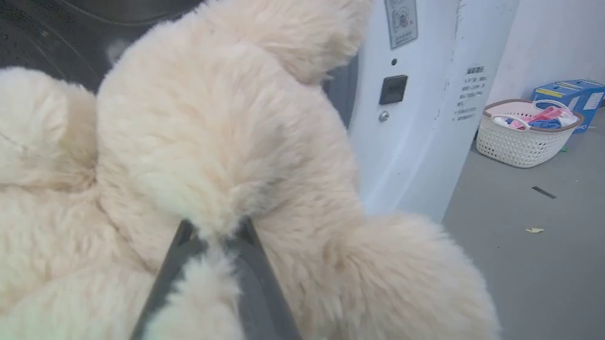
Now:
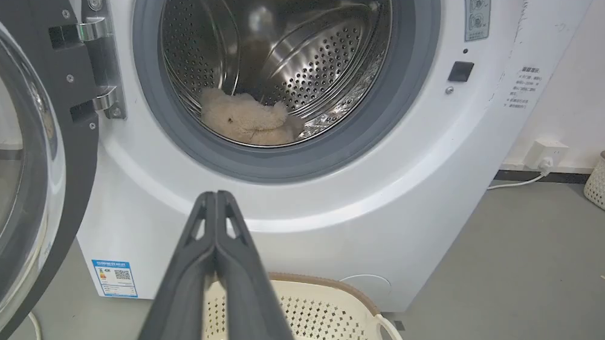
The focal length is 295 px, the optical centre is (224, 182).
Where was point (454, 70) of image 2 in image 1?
[384, 90]
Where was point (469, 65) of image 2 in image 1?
[402, 79]
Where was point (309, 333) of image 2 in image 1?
out of view
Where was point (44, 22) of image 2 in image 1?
out of view
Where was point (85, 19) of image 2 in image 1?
out of view
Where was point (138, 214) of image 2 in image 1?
out of view
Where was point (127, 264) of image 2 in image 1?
out of view
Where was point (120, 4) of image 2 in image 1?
out of view
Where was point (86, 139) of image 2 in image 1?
out of view
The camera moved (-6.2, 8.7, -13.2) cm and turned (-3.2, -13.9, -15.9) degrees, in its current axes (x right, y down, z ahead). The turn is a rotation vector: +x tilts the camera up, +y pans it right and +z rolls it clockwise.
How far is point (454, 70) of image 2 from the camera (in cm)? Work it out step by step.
Same point in image 1: (384, 90)
Lens distortion: too large to triangulate
Estimated depth ≈ 32.6 cm
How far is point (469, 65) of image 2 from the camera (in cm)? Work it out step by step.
Same point in image 1: (402, 79)
Lens distortion: too large to triangulate
Estimated depth ≈ 32.1 cm
